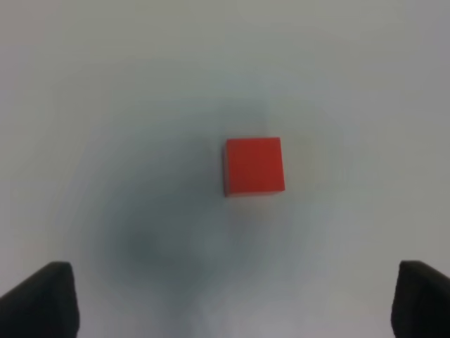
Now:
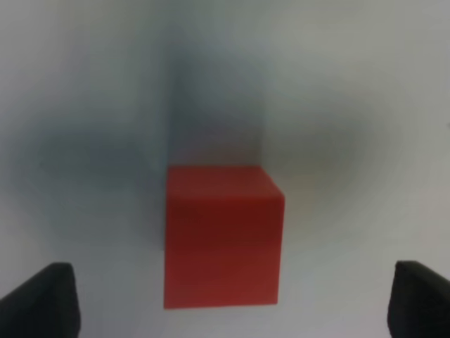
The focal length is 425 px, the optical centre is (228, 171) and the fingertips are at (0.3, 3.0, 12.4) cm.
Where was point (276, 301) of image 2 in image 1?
[284, 188]
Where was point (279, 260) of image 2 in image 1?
[281, 167]
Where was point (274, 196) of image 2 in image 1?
[274, 137]
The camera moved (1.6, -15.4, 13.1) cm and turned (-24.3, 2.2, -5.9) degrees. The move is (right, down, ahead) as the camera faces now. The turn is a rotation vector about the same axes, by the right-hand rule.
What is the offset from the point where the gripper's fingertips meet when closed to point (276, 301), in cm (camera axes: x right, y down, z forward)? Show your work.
Same point in image 1: (284, 188)
Lens distortion: small
Corrected for the turn = (284, 188) rotated by (24.3, -2.2, 5.9) degrees = (278, 5)
Parallax in y = 5 - 301 = -296 px
Pixels from centre = 5 - 171 = -166 px
Depth = (focal length * move down - pixels from centre * move ahead) / parallax = (425 * (-15.4) - (-166) * 13.1) / (-296) = (-6545 - (-2174.6)) / (-296) = -4370.4 / (-296) = 14.8 cm
Right of the camera = (x - centre x) * depth / focal length = (276 - 228) * 14.8 / 425 = 1.7 cm
Down from the camera = (y - centre y) * depth / focal length = (301 - 171) * 14.8 / 425 = 4.5 cm
From the fingertips = (right, down, depth) - fingertips = (1.7, 4.5, 14.8) - (0.3, 3.0, 12.4) = (1.4, 1.5, 2.4) cm
Is that point where the fingertips would close? no
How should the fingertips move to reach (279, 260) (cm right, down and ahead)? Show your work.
Same point in image 1: (281, 167)
Lens distortion: small
Corrected for the turn = (281, 167) rotated by (24.3, -2.2, 5.9) degrees = (279, -19)
Parallax in y = -19 - 260 = -279 px
Pixels from centre = -19 - 171 = -190 px
Depth = (focal length * move down - pixels from centre * move ahead) / parallax = (425 * (-15.4) - (-190) * 13.1) / (-279) = (-6545 - (-2489)) / (-279) = -4056 / (-279) = 14.5 cm
Right of the camera = (x - centre x) * depth / focal length = (279 - 228) * 14.5 / 425 = 1.7 cm
Down from the camera = (y - centre y) * depth / focal length = (260 - 171) * 14.5 / 425 = 3.0 cm
From the fingertips = (right, down, depth) - fingertips = (1.7, 3.0, 14.5) - (0.3, 3.0, 12.4) = (1.4, 0.0, 2.1) cm
Is that point where the fingertips would close? no
